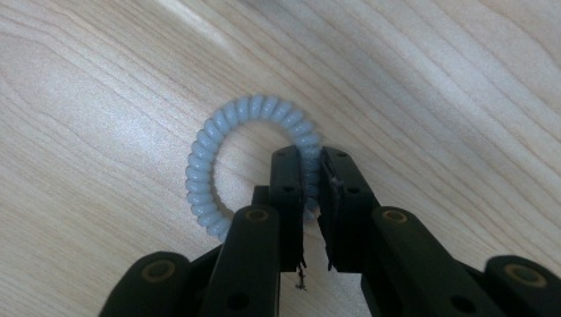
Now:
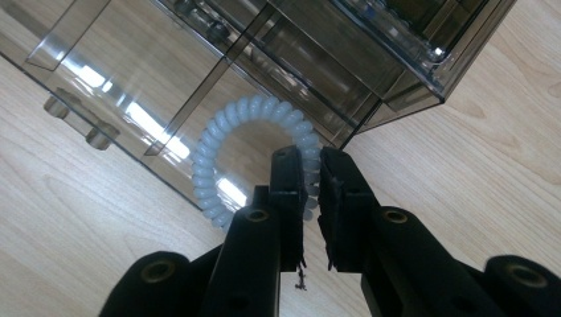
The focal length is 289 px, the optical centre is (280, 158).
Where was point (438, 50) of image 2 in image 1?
out of view
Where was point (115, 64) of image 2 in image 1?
out of view
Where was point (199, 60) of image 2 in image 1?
out of view
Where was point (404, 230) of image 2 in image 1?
on the gripper
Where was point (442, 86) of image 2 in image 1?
moved
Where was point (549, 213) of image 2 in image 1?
out of view
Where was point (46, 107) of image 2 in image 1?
out of view
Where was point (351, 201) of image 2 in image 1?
on the gripper
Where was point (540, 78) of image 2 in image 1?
out of view
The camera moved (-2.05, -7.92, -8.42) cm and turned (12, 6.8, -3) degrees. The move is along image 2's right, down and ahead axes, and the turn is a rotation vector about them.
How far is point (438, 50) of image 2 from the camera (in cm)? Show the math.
Match in image 1: out of view, so can't triangulate
Depth by eye ≈ 10.2 cm
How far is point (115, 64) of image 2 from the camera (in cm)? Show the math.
Match in image 1: out of view, so can't triangulate
Depth by eye ≈ 18.4 cm
